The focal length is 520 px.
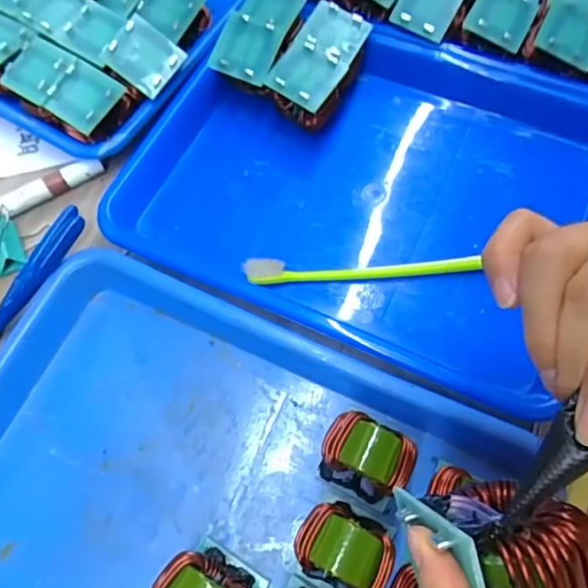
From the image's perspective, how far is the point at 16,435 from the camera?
31.9 centimetres

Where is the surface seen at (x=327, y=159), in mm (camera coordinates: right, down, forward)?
(26, -103, 403)

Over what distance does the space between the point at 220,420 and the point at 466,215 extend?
0.227 metres

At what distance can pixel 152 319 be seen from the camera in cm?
34.5

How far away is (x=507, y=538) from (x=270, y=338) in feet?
0.633

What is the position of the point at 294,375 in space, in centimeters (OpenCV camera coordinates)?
(0.1, 5.2, 32.6)

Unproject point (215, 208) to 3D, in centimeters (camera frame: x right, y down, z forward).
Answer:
(-5.7, -6.2, 38.6)

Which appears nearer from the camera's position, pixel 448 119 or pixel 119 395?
pixel 119 395

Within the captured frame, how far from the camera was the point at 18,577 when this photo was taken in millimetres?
293

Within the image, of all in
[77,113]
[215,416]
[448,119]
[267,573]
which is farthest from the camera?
[448,119]

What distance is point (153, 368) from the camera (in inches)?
13.16

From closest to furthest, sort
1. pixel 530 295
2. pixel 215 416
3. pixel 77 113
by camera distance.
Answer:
1. pixel 530 295
2. pixel 215 416
3. pixel 77 113

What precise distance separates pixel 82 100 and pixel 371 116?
0.216m

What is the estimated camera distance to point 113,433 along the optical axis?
320 millimetres

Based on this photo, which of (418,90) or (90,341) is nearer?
(90,341)

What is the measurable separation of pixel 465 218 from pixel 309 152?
12.9 centimetres

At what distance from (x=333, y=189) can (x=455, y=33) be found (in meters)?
0.164

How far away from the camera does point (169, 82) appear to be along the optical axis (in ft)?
1.341

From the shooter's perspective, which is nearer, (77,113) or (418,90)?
(77,113)

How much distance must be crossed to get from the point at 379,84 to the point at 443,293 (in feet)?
0.629

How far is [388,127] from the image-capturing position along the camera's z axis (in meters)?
0.414

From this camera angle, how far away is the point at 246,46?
0.394 m

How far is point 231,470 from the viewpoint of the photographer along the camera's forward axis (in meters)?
0.309
